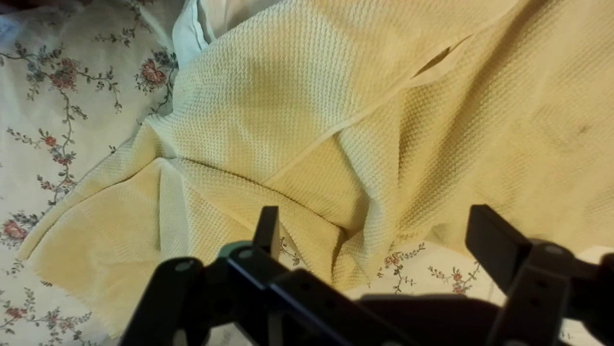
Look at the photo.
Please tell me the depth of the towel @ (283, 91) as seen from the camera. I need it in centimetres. 33.2
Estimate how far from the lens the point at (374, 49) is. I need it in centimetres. 27.9
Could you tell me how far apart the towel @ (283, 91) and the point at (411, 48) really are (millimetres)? 120
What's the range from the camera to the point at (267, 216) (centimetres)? 14.1
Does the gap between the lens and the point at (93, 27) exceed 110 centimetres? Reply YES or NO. NO
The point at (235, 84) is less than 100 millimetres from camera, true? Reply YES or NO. NO
